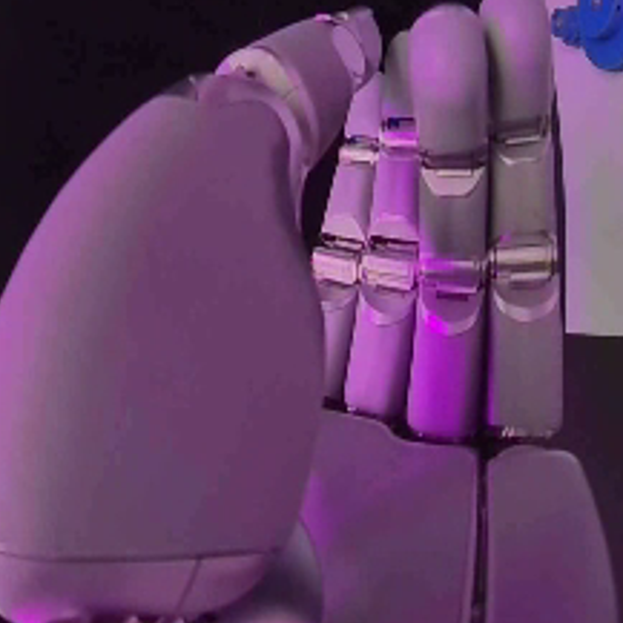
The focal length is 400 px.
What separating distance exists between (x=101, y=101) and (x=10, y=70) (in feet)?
1.042

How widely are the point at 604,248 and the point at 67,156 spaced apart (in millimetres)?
868

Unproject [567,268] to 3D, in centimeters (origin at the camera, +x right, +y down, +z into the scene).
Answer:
(17.7, -1.4, 24.0)

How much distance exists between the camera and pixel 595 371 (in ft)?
0.675

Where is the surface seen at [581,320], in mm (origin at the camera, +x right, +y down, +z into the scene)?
(172, 15, 221)

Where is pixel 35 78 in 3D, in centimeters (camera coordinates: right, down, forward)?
(-63.5, -39.3, 67.0)

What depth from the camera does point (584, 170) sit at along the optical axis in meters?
0.213

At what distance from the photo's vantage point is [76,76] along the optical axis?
66.4 cm

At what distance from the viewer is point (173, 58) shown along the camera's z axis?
0.649 m

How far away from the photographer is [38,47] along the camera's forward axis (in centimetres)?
66.3

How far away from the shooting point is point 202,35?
2.105ft

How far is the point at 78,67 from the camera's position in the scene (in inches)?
26.05

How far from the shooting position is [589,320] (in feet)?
0.696

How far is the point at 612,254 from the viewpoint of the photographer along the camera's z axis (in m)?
0.190

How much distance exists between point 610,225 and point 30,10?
112.0 centimetres
